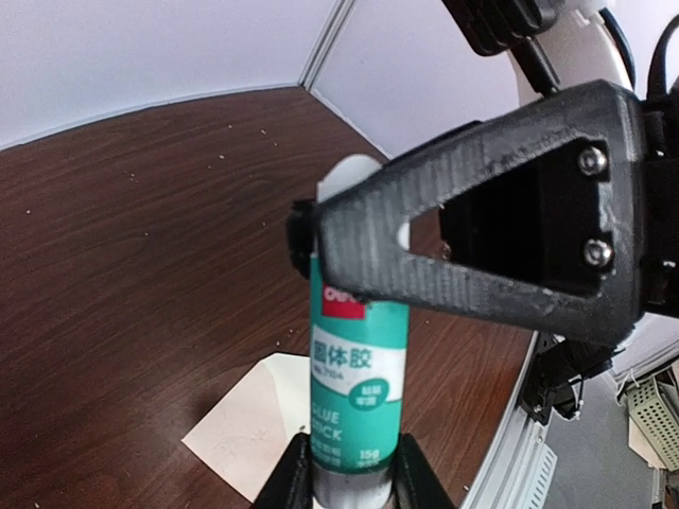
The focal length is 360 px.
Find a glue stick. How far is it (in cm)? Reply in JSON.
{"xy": [359, 339], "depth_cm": 7.1}
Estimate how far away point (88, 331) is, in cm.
26.7
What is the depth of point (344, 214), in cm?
6.4
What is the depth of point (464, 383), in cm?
43.4
